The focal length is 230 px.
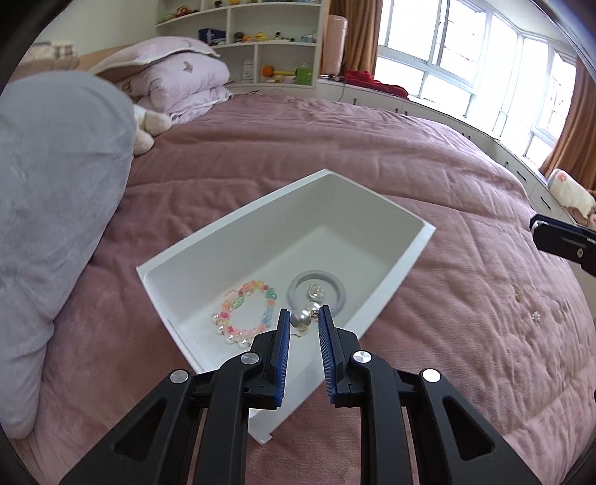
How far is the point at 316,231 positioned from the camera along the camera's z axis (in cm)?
37.6

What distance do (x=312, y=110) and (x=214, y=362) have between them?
3.298ft

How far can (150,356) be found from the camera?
204 mm

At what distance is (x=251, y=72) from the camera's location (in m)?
1.079

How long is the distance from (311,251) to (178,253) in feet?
0.653

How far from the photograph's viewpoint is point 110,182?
271 millimetres

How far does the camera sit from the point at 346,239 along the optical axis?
0.366 meters

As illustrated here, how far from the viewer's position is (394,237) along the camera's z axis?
11.82 inches

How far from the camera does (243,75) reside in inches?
43.59

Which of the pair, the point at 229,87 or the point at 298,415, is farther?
the point at 229,87

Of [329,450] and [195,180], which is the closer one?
[329,450]

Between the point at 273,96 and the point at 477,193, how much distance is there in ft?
3.633

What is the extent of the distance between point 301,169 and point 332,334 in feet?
1.393

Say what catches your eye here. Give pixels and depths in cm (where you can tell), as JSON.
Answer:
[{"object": "white rectangular plastic bin", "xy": [238, 220], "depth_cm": 24.0}, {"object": "grey plush pillow", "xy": [56, 187]}, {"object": "pale lilac ring-shaped bangle", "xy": [317, 293]}, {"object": "mauve quilted bedspread", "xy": [447, 209], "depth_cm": 42.9}]

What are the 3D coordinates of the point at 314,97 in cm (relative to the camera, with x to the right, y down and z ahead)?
(8.2, -97.2, 115.2)

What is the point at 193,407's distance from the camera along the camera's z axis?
0.061 m

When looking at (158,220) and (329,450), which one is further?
(158,220)

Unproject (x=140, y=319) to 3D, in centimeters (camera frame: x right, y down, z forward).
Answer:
(-20.5, 7.9, 23.3)
